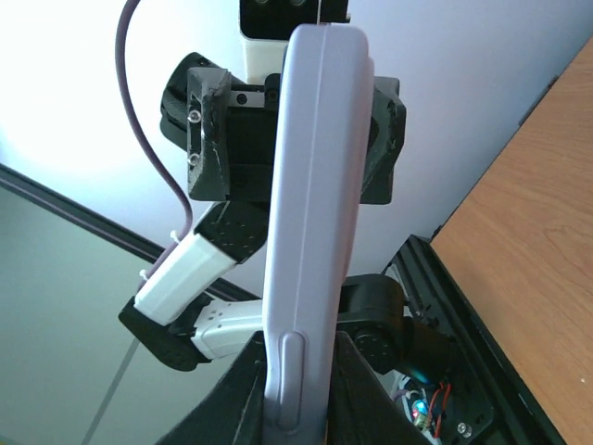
Question: Give me the depth of the case at <310, 185>. Give it in millimetres.
Answer: 57 millimetres

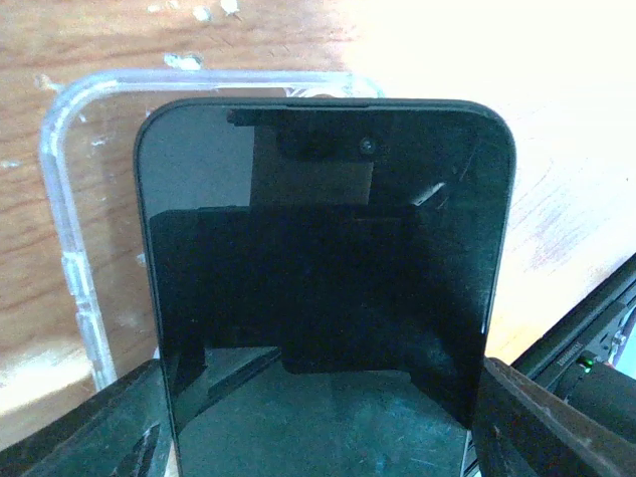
Question: Give me the depth of the phone at <324, 269>. Give it in millimetres.
Answer: 79 millimetres

